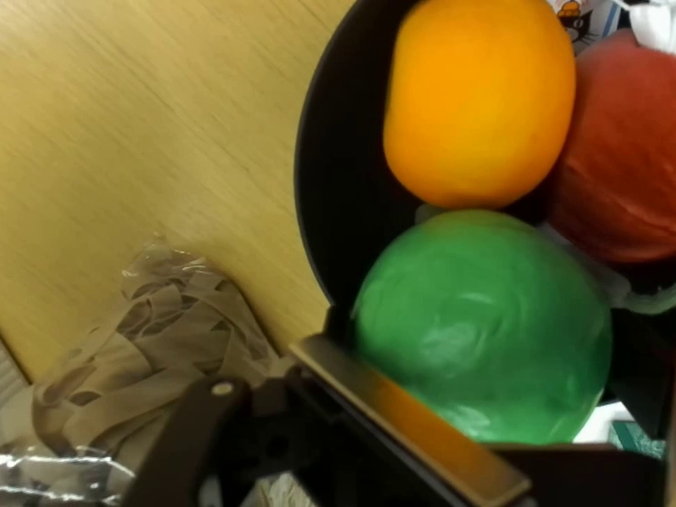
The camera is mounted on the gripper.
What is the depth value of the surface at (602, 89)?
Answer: approx. 0.148 m
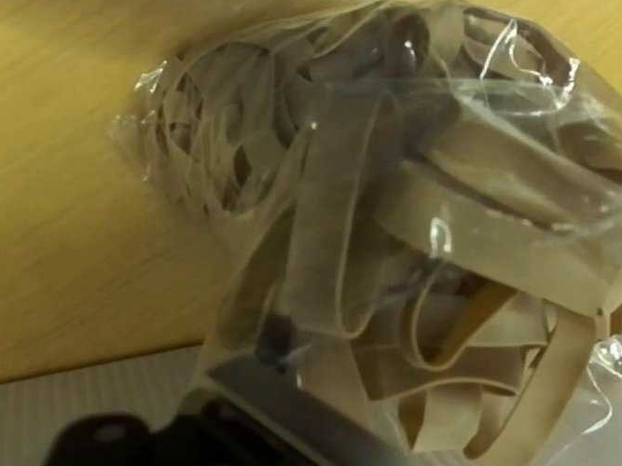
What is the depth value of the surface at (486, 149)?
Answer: approx. 0.147 m
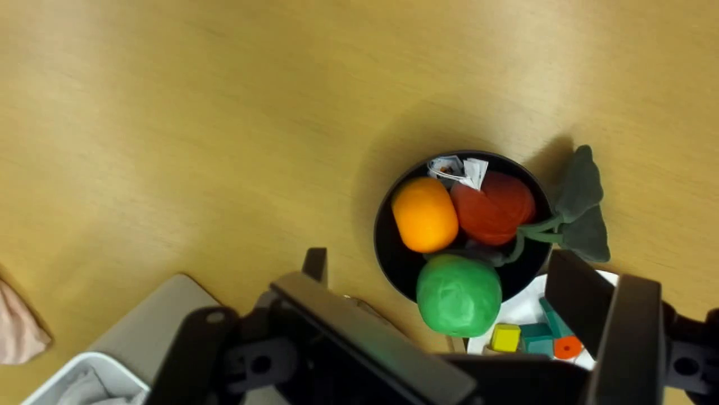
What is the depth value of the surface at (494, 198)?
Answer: approx. 0.373 m
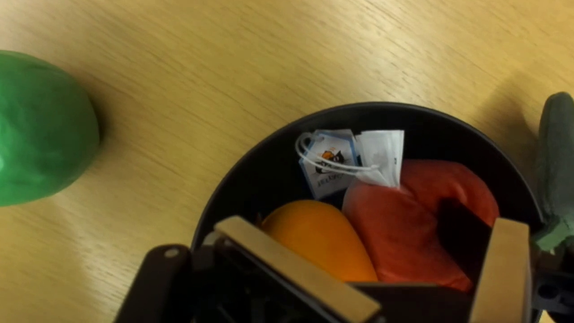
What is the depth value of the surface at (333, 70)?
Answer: approx. 0.201 m
